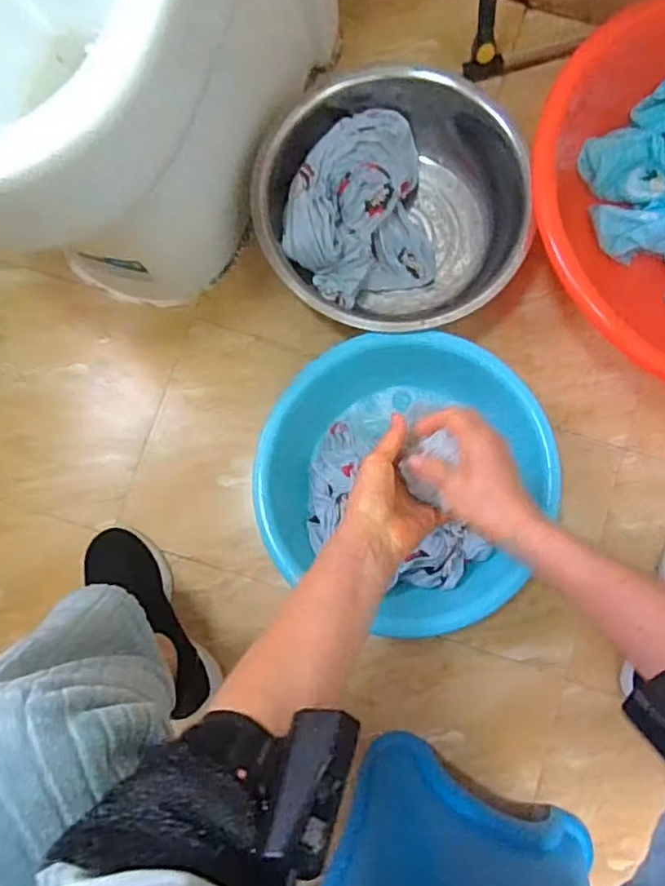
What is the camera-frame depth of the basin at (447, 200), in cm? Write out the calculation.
Opposite edges: (250, 204), (532, 204)
Physical size parallel to the image plane: about 36.4 cm
Apparent size = 532 - 250 = 282 px
Focal length: about 610 px
Distance from the camera = focal length * physical size / apparent size = 610 * 36.4 / 282 = 78.7 cm
